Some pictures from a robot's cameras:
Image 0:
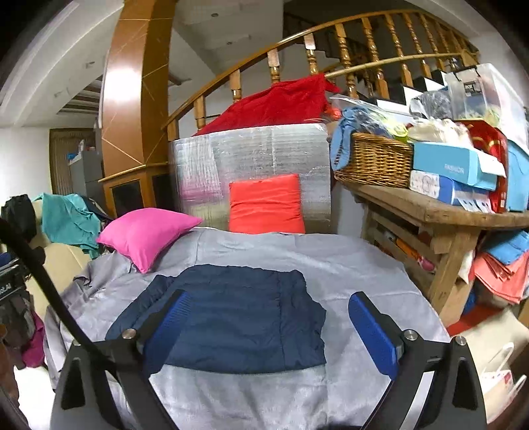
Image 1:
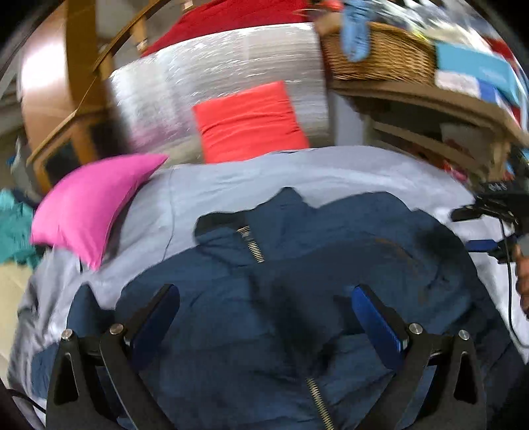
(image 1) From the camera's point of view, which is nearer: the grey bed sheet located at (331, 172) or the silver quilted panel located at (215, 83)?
The grey bed sheet

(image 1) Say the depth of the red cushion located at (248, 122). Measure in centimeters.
69.8 cm

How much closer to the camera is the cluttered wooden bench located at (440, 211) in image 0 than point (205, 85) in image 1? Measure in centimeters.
31.5 cm

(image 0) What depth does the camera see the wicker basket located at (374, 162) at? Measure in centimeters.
69.9 cm

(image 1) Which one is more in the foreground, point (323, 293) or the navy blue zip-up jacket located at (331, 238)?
Point (323, 293)

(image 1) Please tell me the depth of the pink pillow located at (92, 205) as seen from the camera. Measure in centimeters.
33.3 cm

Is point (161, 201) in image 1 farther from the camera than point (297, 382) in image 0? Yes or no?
Yes

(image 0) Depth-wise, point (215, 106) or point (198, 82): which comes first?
Point (198, 82)

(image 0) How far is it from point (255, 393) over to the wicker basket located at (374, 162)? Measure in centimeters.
83.5 cm

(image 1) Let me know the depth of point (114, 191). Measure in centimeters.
38.4 cm

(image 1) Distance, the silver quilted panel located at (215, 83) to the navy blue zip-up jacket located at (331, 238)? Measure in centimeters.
82.6 cm

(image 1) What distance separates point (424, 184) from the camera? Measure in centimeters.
37.0 cm

